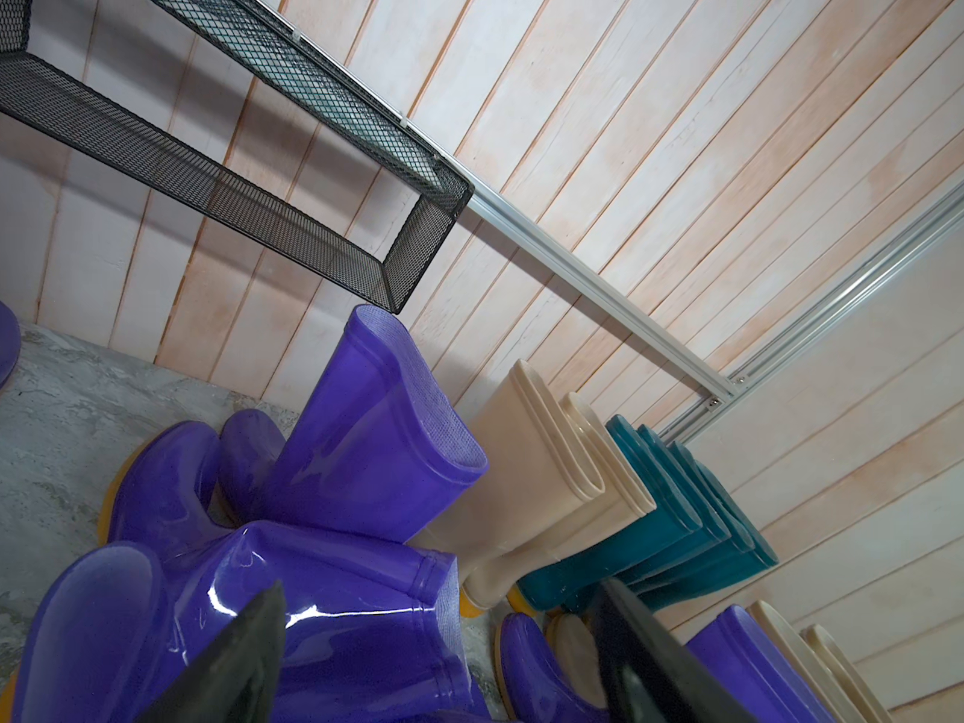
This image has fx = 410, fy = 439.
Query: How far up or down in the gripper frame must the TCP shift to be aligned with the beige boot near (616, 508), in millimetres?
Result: 213 mm down
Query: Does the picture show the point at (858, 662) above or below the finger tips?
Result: below
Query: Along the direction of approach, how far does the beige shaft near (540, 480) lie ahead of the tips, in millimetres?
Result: approximately 231 mm
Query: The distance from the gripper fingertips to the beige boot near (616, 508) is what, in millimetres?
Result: approximately 369 mm
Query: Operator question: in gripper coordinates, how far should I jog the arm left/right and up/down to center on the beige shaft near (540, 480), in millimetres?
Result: 94 mm to the right, then 169 mm down
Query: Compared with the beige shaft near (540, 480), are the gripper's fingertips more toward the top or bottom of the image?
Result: bottom
